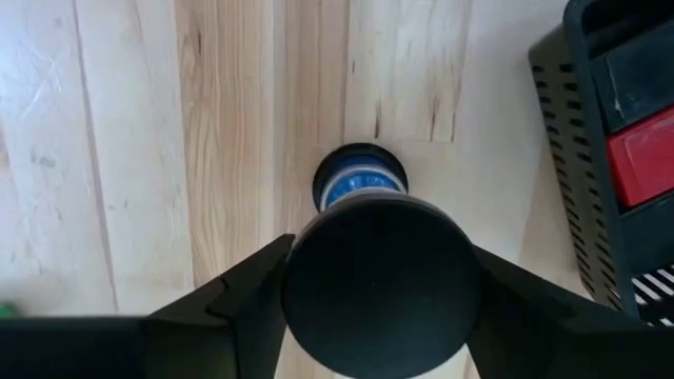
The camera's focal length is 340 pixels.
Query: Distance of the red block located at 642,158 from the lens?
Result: I'd estimate 14.9 centimetres.
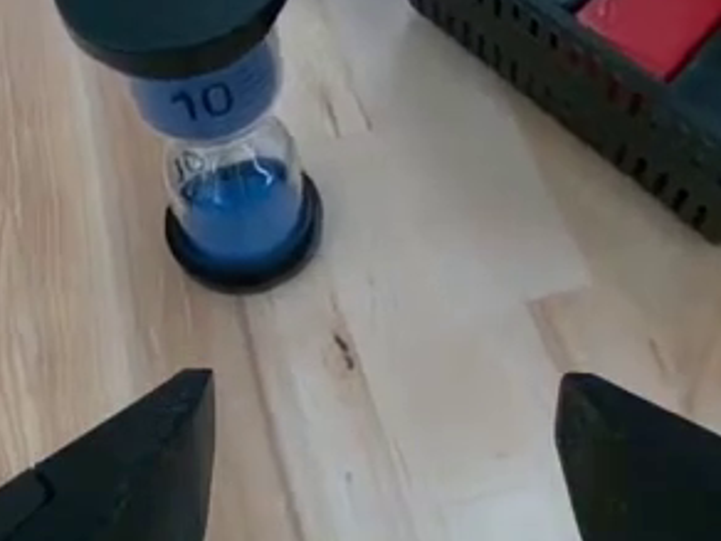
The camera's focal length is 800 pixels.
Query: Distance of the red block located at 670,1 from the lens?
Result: I'd estimate 25.3 centimetres.
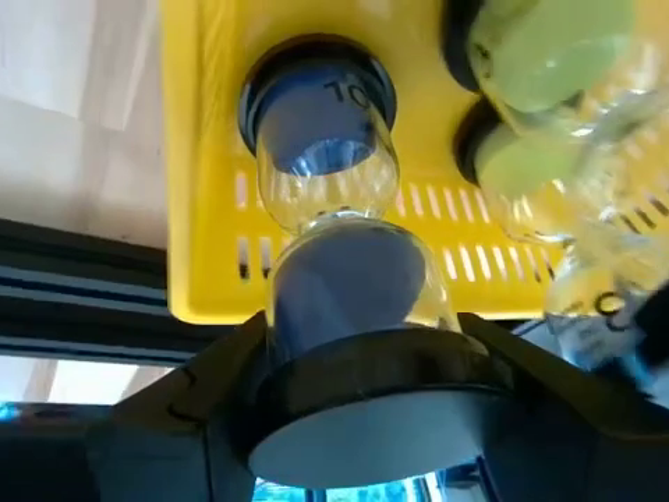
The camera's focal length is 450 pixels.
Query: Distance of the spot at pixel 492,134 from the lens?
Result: I'd estimate 14.0 centimetres.
